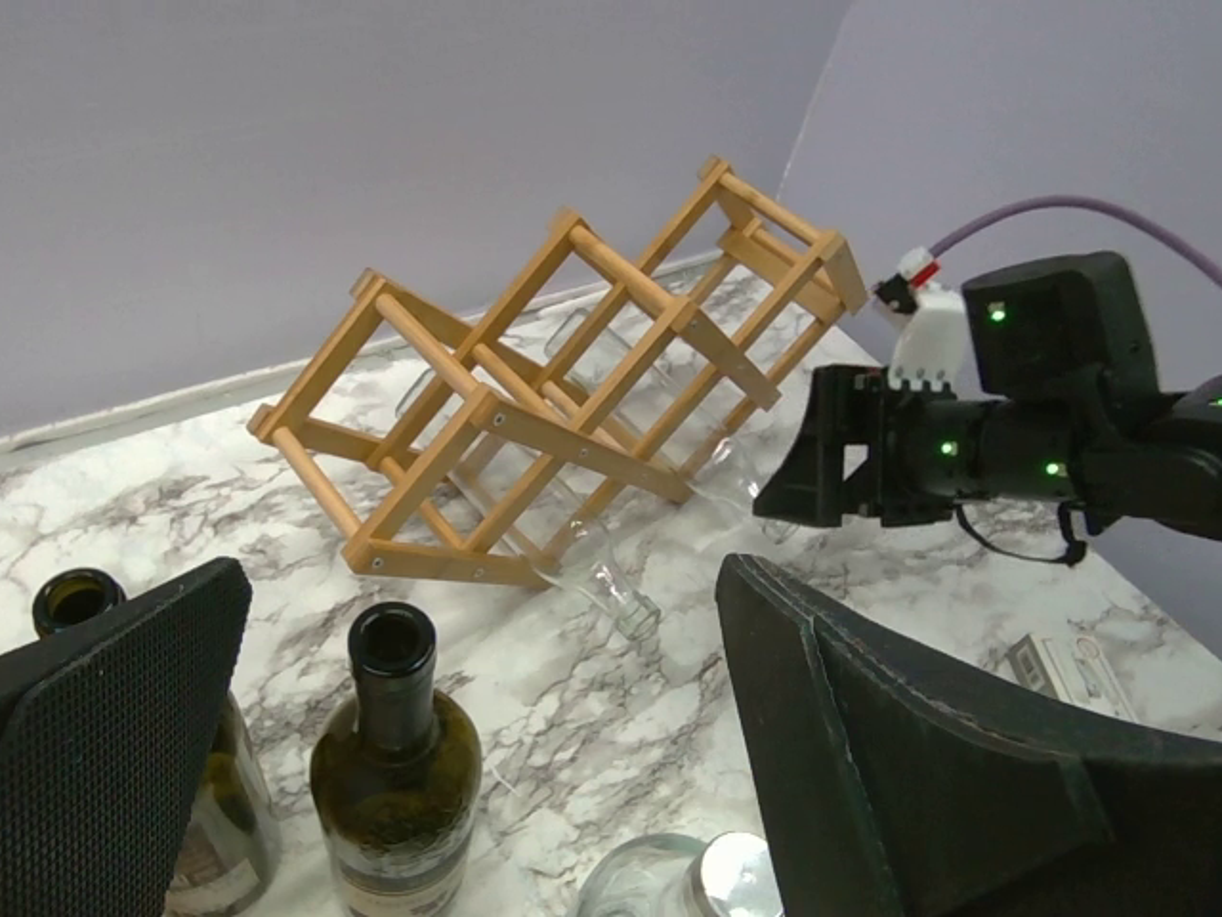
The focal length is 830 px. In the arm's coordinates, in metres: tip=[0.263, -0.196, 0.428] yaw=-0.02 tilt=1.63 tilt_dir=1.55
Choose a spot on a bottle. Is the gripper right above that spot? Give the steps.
Bottle: pixel (398, 746)
Spot straight below the gripper: below the image
Offset right in the image: about -0.016 m
Offset up in the image: about 0.050 m
Image right, in the arm's axes = (cos(yaw), sin(yaw)) = (cos(-0.02), sin(-0.02)) = (1.000, -0.020)
Image up, in the arm's axes = (-sin(yaw), cos(yaw)) = (0.020, 1.000)
Move = offset right * image right + offset up * image up = -0.016 * (1.000, -0.020) + 0.050 * (0.020, 1.000) = (-0.015, 0.050) m
New position = tip + move = (0.263, -0.196) + (-0.015, 0.050) = (0.248, -0.146) m
Distance to move = sqrt((-0.015)^2 + 0.050^2) = 0.052 m
Lined up (within 0.02 m)? 0.052 >= 0.02, so no
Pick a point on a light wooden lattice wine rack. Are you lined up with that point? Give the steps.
Light wooden lattice wine rack: pixel (505, 402)
Spot straight below the gripper: below the image
Offset right in the image: about 0.022 m
Offset up in the image: about 0.233 m
Image right, in the arm's axes = (cos(yaw), sin(yaw)) = (cos(-0.02), sin(-0.02)) = (1.000, -0.020)
Image up, in the arm's axes = (-sin(yaw), cos(yaw)) = (0.020, 1.000)
Move = offset right * image right + offset up * image up = 0.022 * (1.000, -0.020) + 0.233 * (0.020, 1.000) = (0.027, 0.233) m
New position = tip + move = (0.263, -0.196) + (0.027, 0.233) = (0.290, 0.037) m
Distance to move = sqrt(0.027^2 + 0.233^2) = 0.235 m
Lined up (within 0.02 m)? 0.235 >= 0.02, so no
